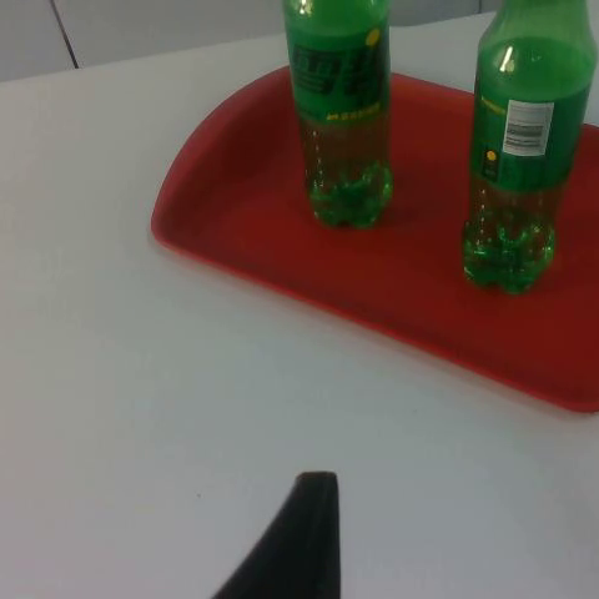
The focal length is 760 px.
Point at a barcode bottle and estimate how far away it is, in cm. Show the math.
Location: (522, 151)
Endpoints: (472, 140), (575, 149)
Span in the image = √((575 − 472)² + (149 − 140)²) = 103 px
Physical span ≈ 5.7 cm
Depth = focal length × physical span ÷ span in the image = 760 × 5.7 ÷ 103 = 42.1 cm
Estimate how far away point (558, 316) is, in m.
0.50
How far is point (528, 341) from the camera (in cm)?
48.5
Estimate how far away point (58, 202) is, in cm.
58.9
